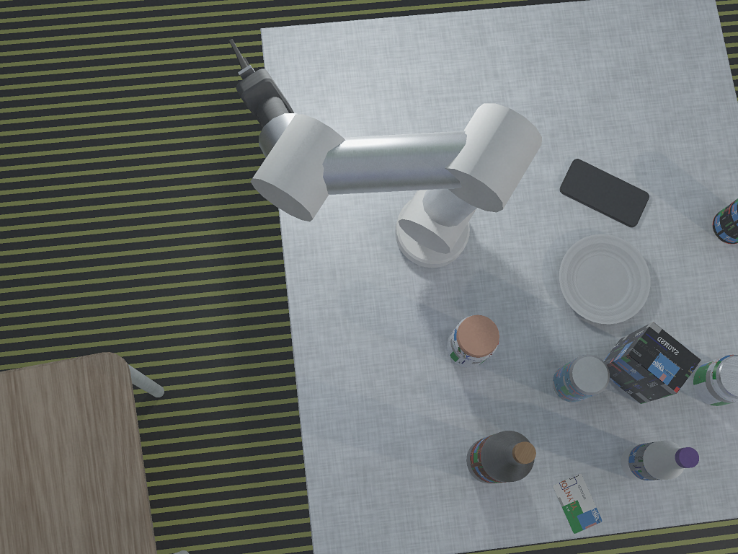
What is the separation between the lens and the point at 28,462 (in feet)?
5.661

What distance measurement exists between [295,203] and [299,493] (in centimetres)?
111.6

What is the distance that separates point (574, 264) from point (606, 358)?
0.175 m

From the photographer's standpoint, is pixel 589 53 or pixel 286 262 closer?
pixel 286 262

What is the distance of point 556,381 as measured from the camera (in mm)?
1602

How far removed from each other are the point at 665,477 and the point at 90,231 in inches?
58.01

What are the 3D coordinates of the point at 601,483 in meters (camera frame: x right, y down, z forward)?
(0.394, 0.350, 1.600)

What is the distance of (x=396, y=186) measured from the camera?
1250mm

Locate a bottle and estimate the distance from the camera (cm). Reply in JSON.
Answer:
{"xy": [501, 457], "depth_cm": 137.8}

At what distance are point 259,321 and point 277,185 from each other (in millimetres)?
1083

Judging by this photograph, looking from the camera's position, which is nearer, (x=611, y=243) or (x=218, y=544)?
(x=611, y=243)

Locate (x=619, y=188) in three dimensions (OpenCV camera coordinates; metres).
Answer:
(0.454, -0.160, 1.713)

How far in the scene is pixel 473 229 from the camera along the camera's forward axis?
1691 millimetres

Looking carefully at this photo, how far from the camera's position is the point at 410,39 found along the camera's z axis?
1769 mm

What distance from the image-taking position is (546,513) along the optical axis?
158.5 cm

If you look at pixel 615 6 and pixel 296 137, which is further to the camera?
pixel 615 6

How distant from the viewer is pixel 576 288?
1669 millimetres

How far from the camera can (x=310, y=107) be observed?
5.674 feet
